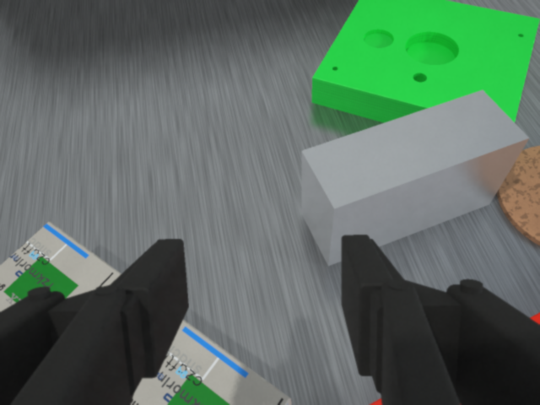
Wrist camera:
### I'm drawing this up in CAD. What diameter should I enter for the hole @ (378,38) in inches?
1.0in

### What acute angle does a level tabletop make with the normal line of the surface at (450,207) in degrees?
0 degrees

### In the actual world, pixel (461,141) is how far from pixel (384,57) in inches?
5.2in

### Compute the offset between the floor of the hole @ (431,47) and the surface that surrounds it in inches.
0.4in

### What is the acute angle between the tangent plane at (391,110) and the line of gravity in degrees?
0 degrees

